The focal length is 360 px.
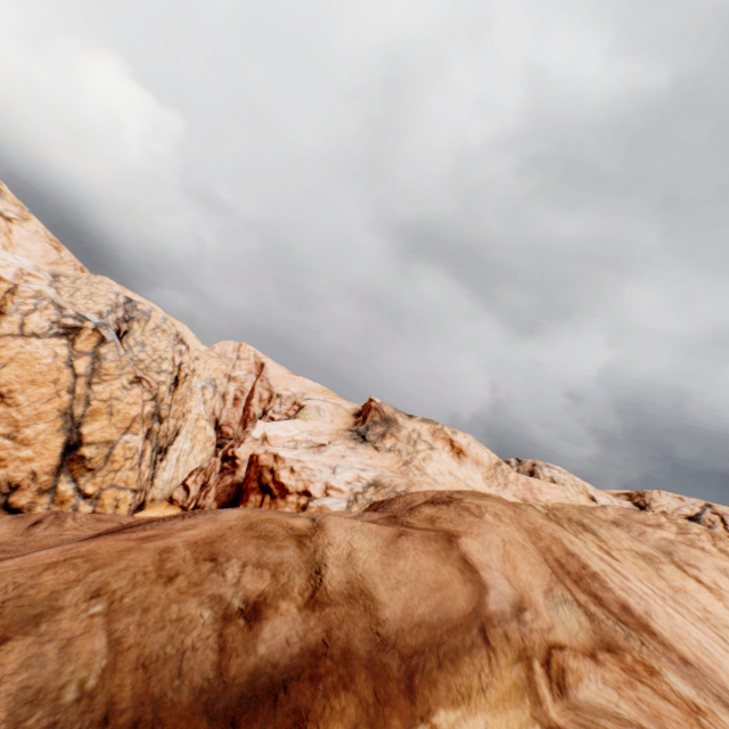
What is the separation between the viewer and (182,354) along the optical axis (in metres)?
33.7

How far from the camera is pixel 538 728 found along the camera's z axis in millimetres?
3270

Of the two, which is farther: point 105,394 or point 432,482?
point 432,482

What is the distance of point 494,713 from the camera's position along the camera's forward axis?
124 inches

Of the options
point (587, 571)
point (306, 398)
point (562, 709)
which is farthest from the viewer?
point (306, 398)

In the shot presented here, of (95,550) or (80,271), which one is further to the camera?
(80,271)

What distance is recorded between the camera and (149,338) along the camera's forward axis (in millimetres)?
30266

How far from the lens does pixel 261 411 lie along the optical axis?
137 feet

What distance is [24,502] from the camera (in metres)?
22.8

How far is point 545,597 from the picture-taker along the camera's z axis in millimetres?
4816

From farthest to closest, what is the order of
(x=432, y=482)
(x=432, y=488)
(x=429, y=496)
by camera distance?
(x=432, y=482) → (x=432, y=488) → (x=429, y=496)

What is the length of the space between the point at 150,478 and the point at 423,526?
32.5 m

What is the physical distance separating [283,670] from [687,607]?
7.64m

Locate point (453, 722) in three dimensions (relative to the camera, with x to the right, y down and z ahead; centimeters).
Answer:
(72, 288, 293)

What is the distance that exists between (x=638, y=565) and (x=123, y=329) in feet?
108

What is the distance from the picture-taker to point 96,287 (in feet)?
90.2

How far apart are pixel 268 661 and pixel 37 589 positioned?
6.51 ft

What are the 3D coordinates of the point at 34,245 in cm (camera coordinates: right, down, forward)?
(-2424, -875, 2680)

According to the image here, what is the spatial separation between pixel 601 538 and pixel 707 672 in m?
4.90

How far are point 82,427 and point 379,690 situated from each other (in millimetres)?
29130

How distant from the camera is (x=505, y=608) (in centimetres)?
397

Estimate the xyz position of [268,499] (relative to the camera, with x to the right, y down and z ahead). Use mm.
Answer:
(-6696, 9391, 25359)

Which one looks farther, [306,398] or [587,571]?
[306,398]
